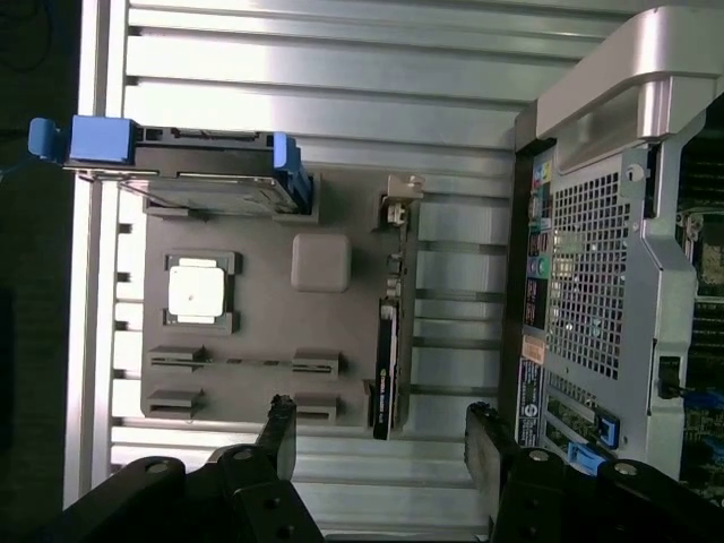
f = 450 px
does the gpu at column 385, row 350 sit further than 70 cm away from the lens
No.

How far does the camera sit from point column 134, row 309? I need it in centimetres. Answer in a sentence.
The z-distance from the camera to point column 134, row 309 is 36.5 cm.

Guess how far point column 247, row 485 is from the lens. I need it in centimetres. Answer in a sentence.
Point column 247, row 485 appears at a camera distance of 9.4 cm.

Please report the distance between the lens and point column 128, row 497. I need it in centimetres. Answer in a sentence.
The image puts point column 128, row 497 at a depth of 8.8 cm.

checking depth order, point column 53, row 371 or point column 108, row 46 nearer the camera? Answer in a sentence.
Of point column 53, row 371 and point column 108, row 46, the shallower in depth is point column 108, row 46.

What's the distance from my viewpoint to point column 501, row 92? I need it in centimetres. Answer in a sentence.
The range from the camera to point column 501, row 92 is 36.5 cm.

